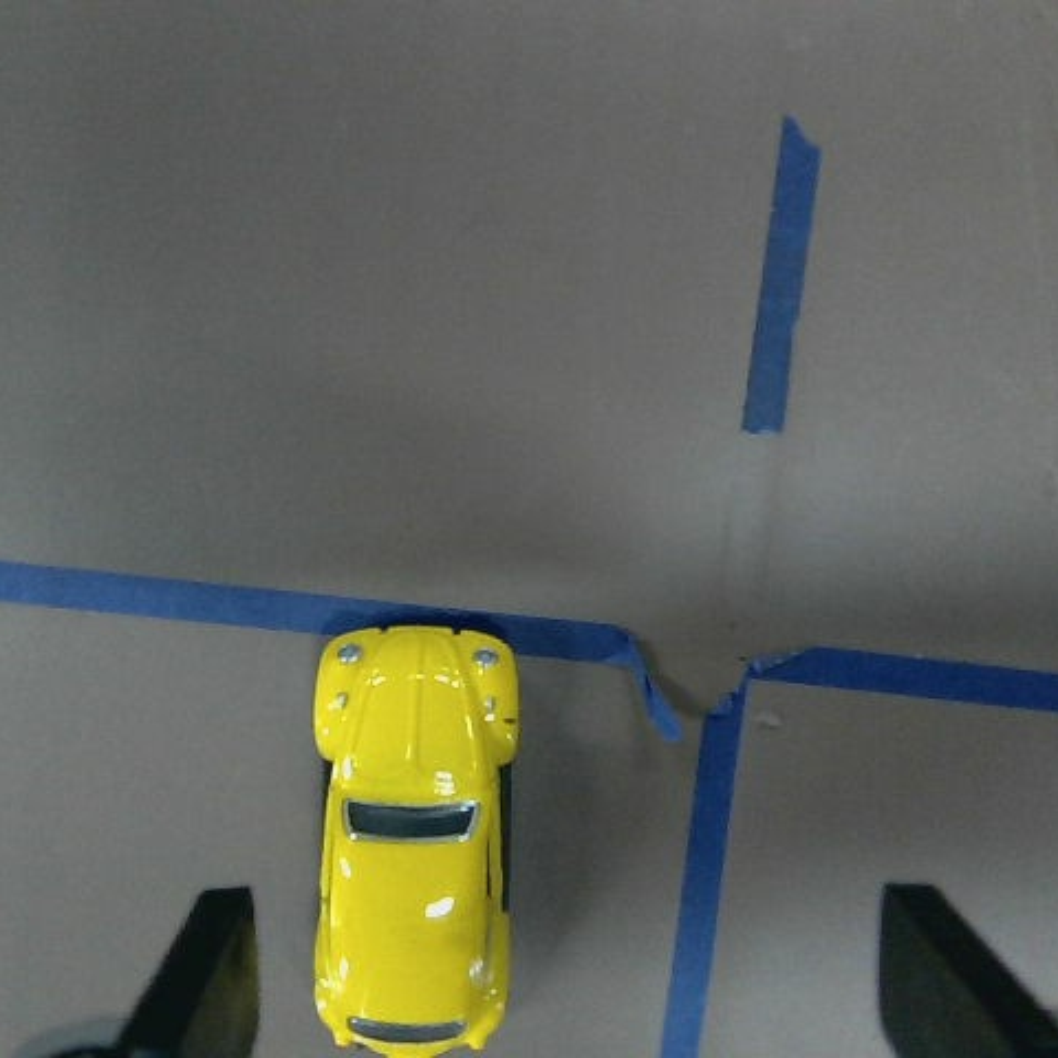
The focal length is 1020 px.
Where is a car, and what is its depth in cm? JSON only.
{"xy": [415, 699], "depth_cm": 23.2}
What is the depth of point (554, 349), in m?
0.247
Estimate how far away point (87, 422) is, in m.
0.247
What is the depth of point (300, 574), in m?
0.252
